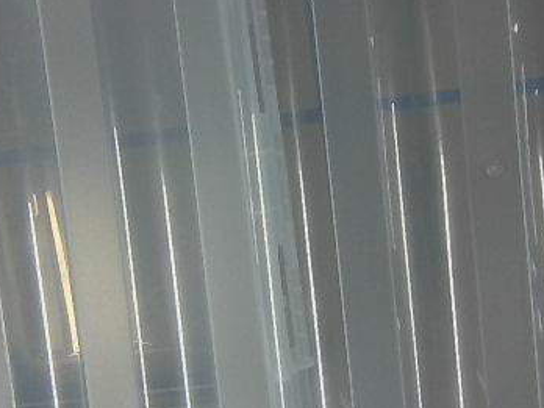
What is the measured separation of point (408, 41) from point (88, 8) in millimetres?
147

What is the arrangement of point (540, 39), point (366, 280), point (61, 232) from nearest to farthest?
point (540, 39), point (366, 280), point (61, 232)

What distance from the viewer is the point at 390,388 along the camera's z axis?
1.103ft

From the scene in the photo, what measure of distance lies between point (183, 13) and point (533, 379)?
0.760 ft

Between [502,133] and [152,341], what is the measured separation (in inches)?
7.42

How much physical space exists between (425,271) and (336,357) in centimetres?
5.8

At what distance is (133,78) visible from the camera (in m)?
0.339

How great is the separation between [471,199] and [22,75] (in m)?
0.214

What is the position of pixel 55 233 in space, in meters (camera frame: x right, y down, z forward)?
(-0.100, 0.013, 0.354)

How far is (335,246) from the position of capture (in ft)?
1.094

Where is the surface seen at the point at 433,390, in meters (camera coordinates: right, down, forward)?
(0.075, 0.086, 0.333)

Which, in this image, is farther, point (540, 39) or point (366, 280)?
point (366, 280)

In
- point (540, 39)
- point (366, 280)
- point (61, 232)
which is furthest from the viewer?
point (61, 232)

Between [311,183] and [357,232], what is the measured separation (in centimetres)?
3.0

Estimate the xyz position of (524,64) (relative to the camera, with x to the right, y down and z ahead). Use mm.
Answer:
(111, -61, 306)

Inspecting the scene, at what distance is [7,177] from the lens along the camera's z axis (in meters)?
0.355

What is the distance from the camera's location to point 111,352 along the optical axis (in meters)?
0.355

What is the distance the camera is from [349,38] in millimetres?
318

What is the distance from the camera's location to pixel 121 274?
1.151ft

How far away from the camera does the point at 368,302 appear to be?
333 mm

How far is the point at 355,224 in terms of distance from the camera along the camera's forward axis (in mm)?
329
